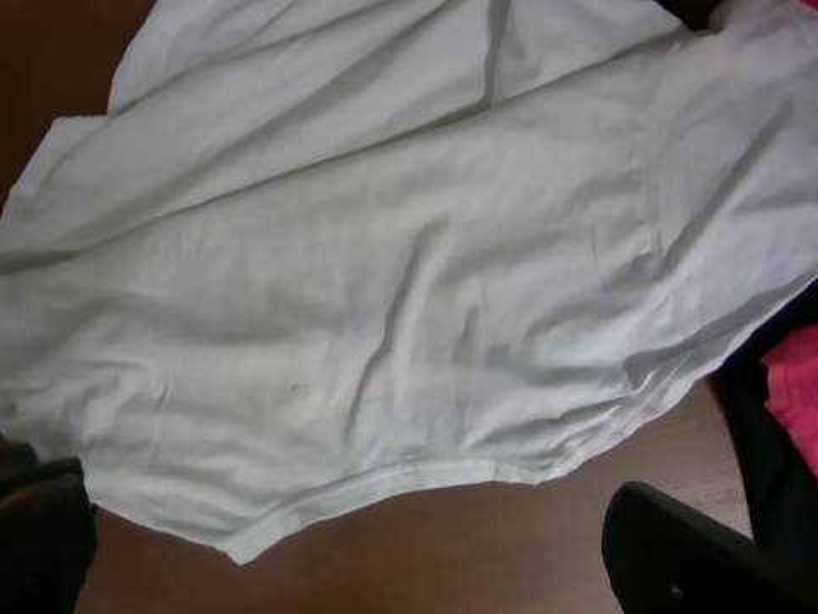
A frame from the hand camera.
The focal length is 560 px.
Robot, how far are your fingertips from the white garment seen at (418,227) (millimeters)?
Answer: 295 millimetres.
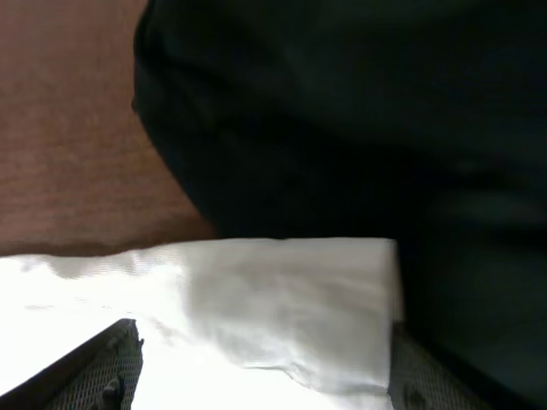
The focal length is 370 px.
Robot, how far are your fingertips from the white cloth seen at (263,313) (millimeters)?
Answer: 14 millimetres.
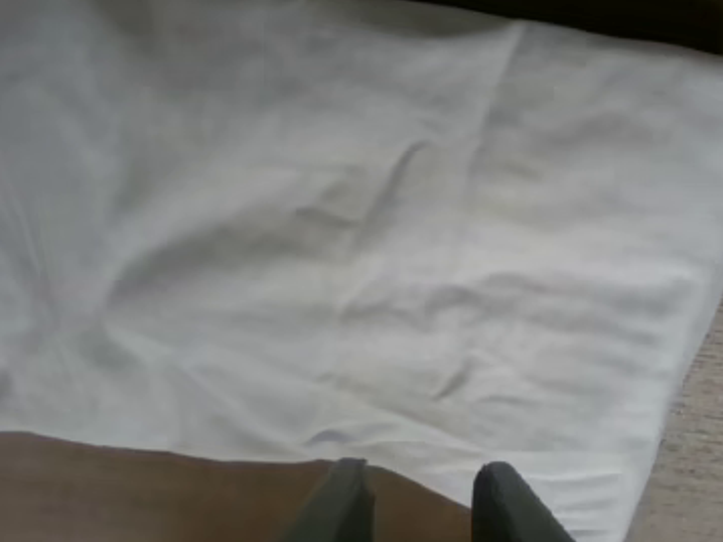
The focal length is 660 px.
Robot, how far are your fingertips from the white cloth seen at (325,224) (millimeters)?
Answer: 101 millimetres.
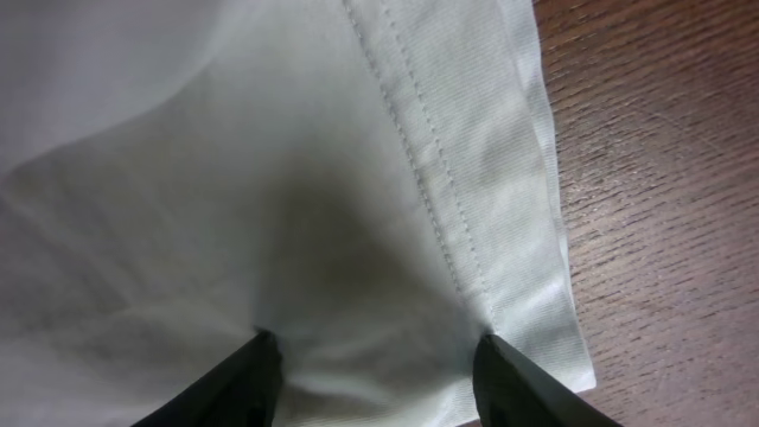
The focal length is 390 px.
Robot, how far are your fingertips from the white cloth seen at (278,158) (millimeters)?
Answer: 52 millimetres.
